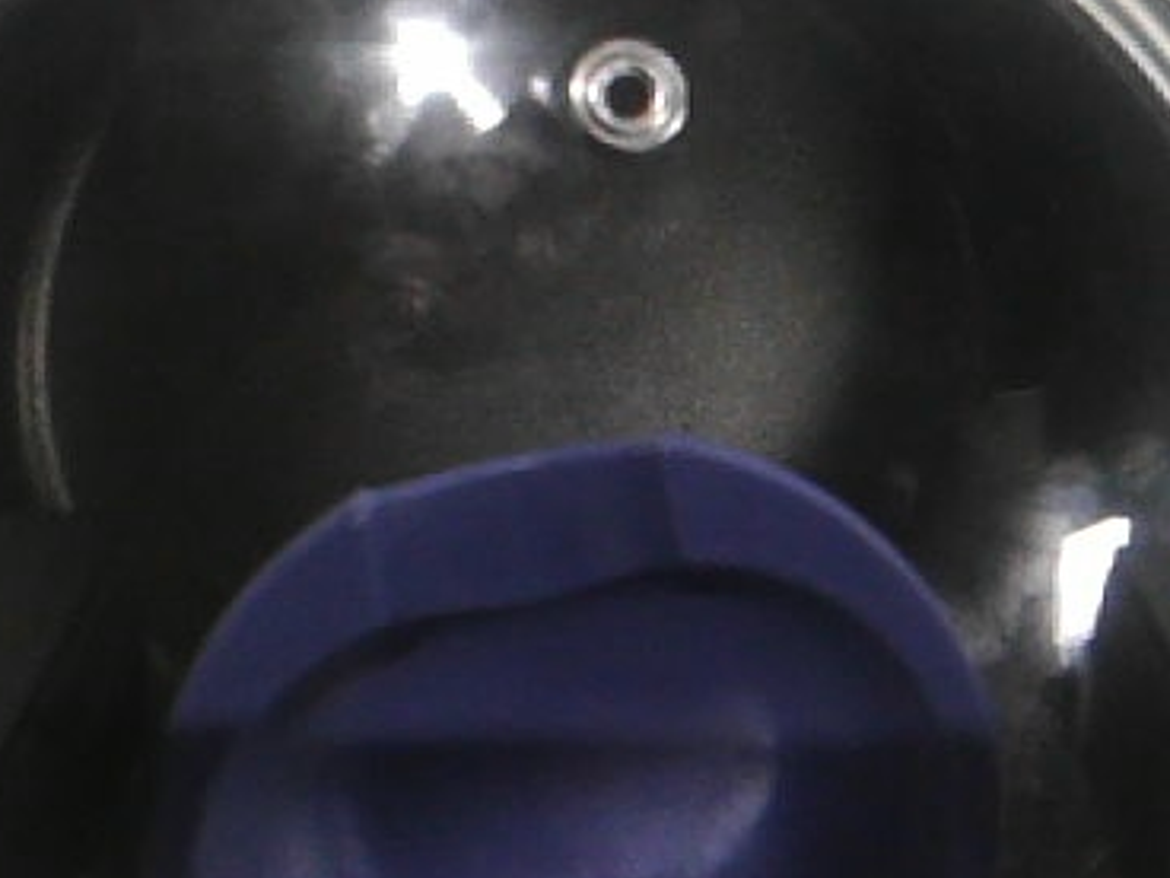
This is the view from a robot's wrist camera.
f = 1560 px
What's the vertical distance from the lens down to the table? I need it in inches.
It's 9.4 inches up.
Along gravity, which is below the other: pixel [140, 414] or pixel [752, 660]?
Pixel [140, 414] is lower.
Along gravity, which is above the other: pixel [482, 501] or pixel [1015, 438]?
Pixel [482, 501] is higher.
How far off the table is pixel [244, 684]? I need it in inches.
It's 5.3 inches up.
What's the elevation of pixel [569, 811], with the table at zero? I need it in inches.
It's 5.2 inches up.
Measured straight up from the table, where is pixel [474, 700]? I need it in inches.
Its height is 5.2 inches.
